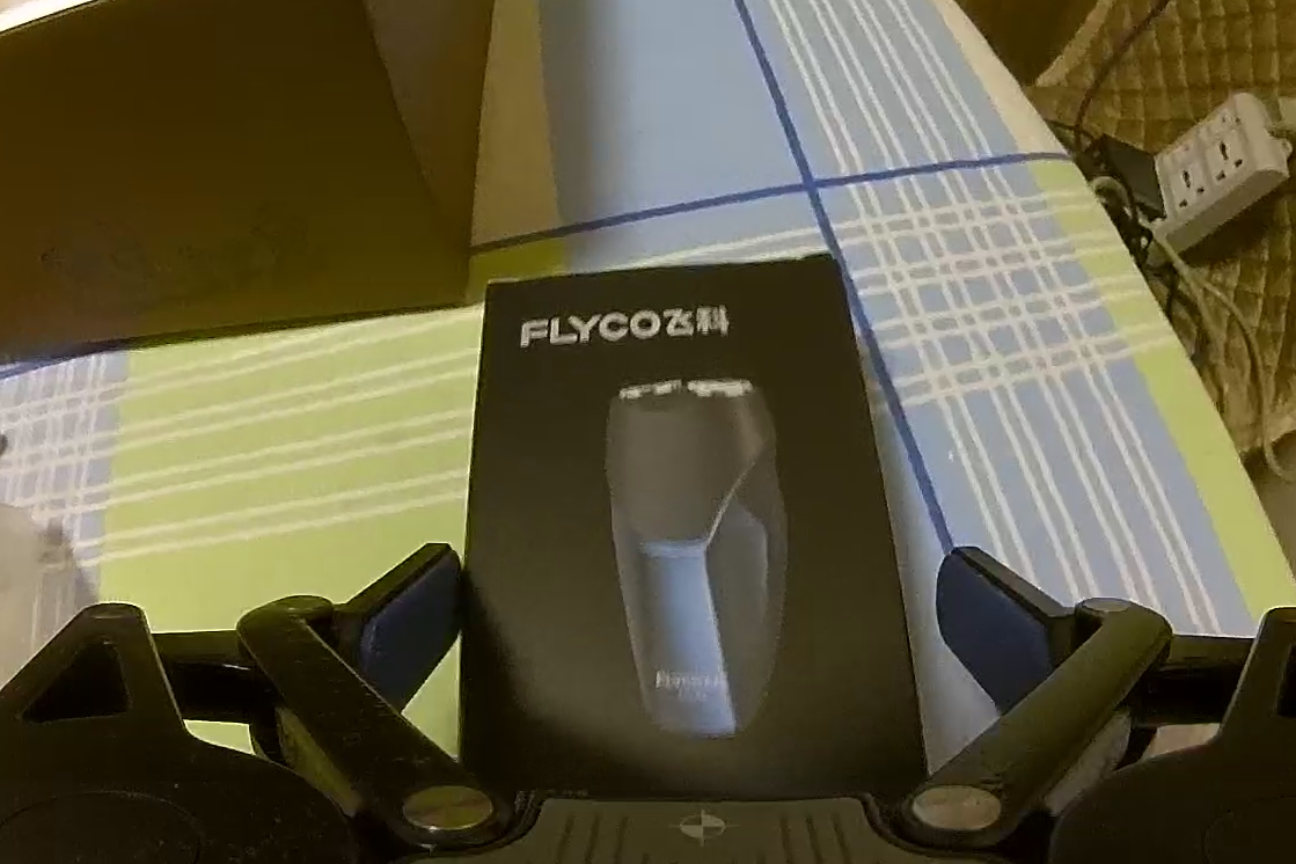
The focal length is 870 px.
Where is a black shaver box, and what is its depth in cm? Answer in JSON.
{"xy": [680, 550], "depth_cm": 12.9}
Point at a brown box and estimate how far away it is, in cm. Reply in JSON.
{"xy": [146, 59], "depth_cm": 14.7}
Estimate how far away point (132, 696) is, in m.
0.063
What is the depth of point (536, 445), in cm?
14.9
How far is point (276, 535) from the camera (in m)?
0.202
